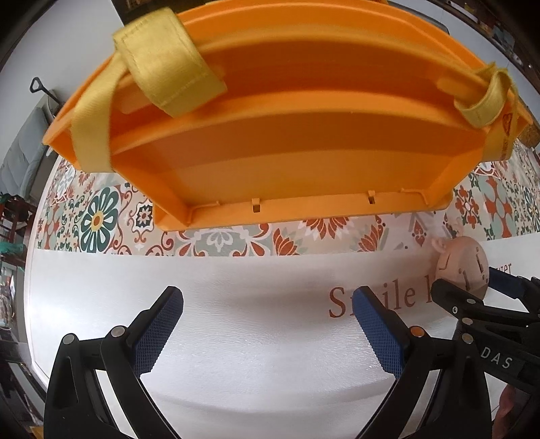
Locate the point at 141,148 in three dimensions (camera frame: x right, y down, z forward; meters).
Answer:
(-0.064, -0.041, 0.085)

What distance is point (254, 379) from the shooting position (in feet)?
0.442

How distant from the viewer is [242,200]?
0.532ft

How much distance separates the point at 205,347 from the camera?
0.483 ft

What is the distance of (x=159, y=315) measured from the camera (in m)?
0.080

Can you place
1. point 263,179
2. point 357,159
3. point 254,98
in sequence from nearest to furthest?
point 254,98
point 357,159
point 263,179

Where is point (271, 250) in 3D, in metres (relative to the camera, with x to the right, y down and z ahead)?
(0.003, 0.017, 0.168)

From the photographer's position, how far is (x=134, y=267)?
0.582 ft

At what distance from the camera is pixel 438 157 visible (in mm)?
101

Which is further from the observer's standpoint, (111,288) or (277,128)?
(111,288)

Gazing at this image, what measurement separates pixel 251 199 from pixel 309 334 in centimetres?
11.5

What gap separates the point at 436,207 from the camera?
0.143 meters

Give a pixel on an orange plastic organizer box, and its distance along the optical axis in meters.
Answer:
[287,145], 0.102 meters

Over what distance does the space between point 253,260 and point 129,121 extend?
134 mm

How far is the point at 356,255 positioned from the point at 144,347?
0.157m

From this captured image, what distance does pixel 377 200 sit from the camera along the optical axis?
0.154m

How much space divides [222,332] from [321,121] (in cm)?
16.0

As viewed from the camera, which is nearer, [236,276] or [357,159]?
[357,159]
